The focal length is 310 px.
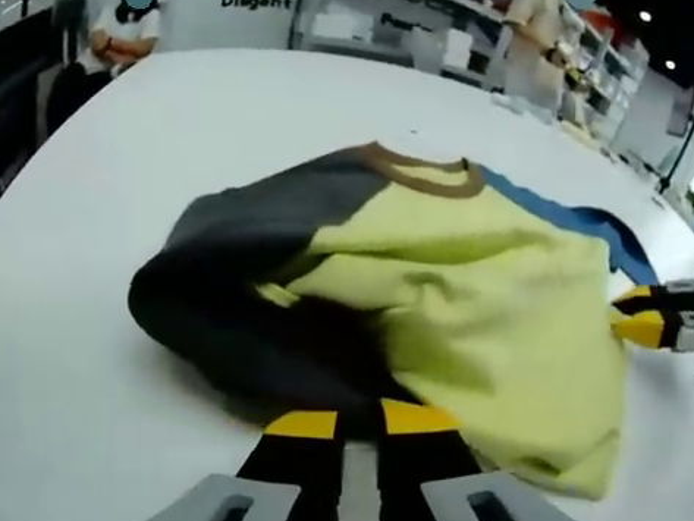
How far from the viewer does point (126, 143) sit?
0.24m

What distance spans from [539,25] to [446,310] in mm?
1683

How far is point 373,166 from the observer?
0.26m

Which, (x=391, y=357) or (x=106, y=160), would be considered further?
(x=106, y=160)

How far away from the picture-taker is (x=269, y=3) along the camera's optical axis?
167.4 centimetres

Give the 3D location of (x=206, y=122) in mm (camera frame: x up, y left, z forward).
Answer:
(151, 157, 295)

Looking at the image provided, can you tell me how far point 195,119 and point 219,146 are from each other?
8.2 centimetres

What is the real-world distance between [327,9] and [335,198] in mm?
2119

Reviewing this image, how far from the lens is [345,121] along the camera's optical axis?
36.1 cm

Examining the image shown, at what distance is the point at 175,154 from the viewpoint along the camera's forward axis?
241 millimetres

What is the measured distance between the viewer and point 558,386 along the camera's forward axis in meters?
0.12

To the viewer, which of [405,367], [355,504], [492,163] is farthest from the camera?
[492,163]

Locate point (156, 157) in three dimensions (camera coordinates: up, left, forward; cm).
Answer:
(9.2, 17.3, 23.2)

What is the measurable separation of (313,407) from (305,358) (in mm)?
20

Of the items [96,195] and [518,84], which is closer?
[96,195]

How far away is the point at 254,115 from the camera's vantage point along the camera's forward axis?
327 mm

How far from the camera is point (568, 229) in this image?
28.9cm
